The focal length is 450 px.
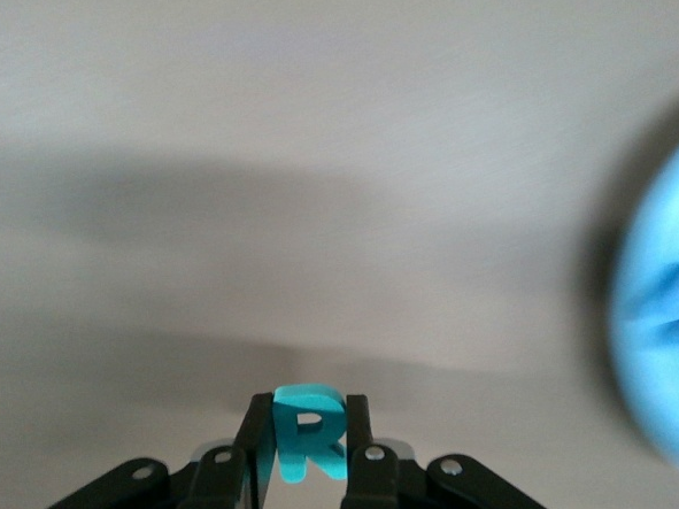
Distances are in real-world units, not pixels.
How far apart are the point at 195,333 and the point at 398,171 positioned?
114 mm

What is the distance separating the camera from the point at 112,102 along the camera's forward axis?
181 millimetres

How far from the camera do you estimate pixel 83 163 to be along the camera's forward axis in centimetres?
18.4

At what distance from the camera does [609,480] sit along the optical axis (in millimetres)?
219

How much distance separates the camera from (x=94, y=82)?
179 millimetres

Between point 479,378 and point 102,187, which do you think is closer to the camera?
point 102,187

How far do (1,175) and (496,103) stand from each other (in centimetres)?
21.0

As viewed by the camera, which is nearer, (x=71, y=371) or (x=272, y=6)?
(x=272, y=6)

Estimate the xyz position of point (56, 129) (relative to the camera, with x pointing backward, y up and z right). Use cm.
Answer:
(-18.2, 5.2, -11.7)

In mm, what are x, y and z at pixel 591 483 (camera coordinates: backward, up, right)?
(-219, -114, 125)

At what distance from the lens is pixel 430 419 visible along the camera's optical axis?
0.21 meters

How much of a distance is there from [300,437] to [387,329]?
0.07m

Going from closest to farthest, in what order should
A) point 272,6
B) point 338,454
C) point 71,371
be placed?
point 338,454 → point 272,6 → point 71,371

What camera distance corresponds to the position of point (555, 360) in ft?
0.68

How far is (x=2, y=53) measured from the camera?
0.577 ft

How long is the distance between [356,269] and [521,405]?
10.3 centimetres

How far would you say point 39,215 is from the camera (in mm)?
187

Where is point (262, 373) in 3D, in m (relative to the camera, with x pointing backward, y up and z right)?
(-0.203, -0.055, -0.035)

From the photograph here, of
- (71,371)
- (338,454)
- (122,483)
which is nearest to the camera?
(122,483)

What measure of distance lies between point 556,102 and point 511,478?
178 millimetres

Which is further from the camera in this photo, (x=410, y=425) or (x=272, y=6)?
(x=410, y=425)

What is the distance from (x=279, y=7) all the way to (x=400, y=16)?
0.05m

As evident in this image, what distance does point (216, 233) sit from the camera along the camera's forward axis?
19.2 cm
